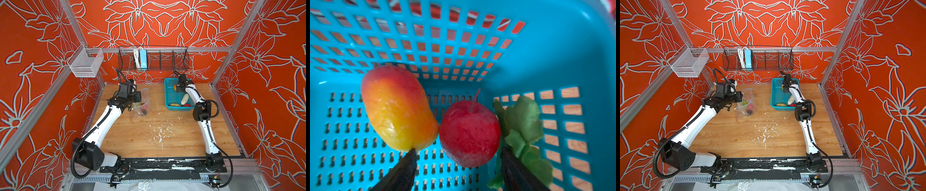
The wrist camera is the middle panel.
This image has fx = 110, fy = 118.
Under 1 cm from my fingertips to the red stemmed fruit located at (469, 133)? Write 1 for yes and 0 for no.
0
